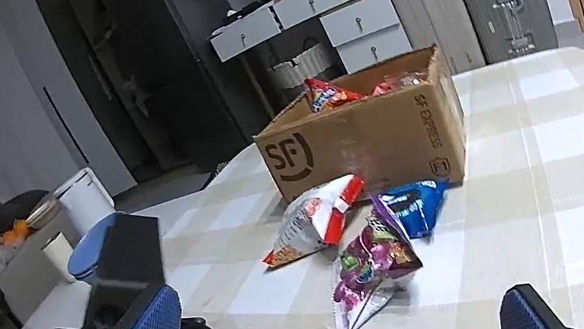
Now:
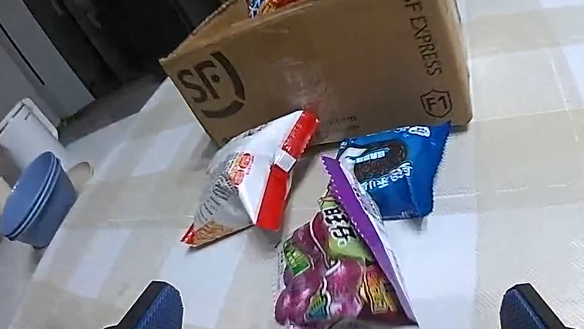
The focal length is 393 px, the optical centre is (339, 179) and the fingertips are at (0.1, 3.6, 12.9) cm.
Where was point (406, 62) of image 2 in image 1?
[420, 141]
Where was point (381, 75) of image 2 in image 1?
[404, 149]
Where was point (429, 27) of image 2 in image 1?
[432, 117]
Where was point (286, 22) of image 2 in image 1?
[344, 115]
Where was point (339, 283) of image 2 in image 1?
[379, 254]
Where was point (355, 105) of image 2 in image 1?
[388, 170]
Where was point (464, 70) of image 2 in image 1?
[459, 145]
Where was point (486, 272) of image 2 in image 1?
[469, 267]
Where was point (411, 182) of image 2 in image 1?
[423, 213]
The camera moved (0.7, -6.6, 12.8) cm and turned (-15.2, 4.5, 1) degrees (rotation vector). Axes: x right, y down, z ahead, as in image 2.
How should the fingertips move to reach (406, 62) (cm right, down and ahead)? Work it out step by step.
Same point in image 1: (420, 141)
Lens distortion: too large to triangulate
Depth ≈ 23.4 cm
Right of the camera ≈ 4.2 cm
Down from the camera ≈ -7.3 cm
Offset = (right, down, depth) - fingertips = (4.2, -7.3, 23.4) - (0.1, 3.6, 12.9) = (4.1, -10.9, 10.5) cm
Between the fingers? no
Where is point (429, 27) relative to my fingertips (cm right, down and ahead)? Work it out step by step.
Same point in image 1: (432, 117)
Lens distortion: too large to triangulate
Depth ≈ 21.2 cm
Right of the camera ≈ 5.3 cm
Down from the camera ≈ -8.9 cm
Offset = (right, down, depth) - fingertips = (5.3, -8.9, 21.2) - (0.1, 3.6, 12.9) = (5.2, -12.5, 8.3) cm
Between the fingers? no
